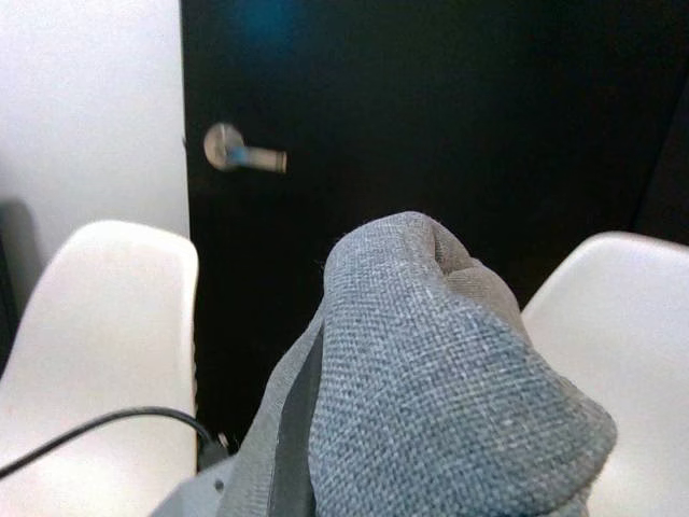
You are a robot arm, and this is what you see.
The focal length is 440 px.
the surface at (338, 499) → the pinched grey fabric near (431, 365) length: 2.3 centimetres
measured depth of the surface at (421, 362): 6.2 centimetres
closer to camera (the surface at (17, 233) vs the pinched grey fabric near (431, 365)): the pinched grey fabric near (431, 365)
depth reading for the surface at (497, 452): 6.2 centimetres
